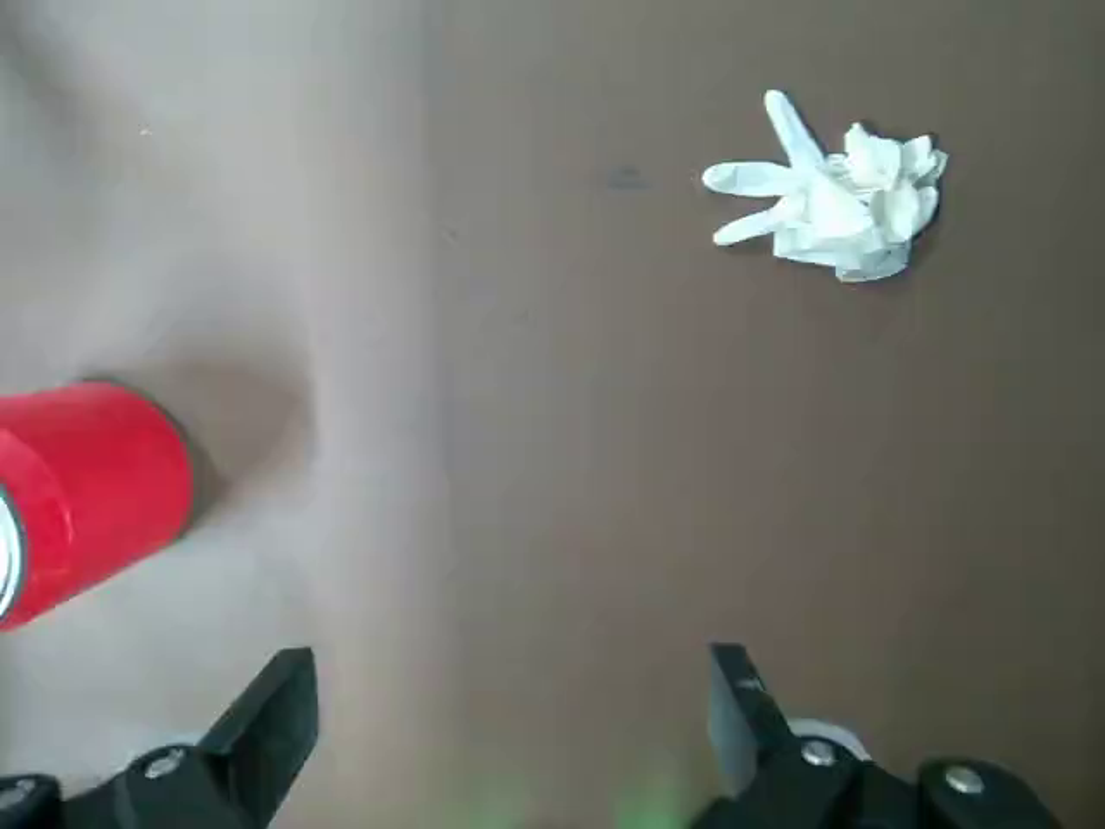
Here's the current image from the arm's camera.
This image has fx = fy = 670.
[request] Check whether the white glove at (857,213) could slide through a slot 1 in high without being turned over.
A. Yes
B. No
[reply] B.
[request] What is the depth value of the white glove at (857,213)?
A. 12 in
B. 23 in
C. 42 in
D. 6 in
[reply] B.
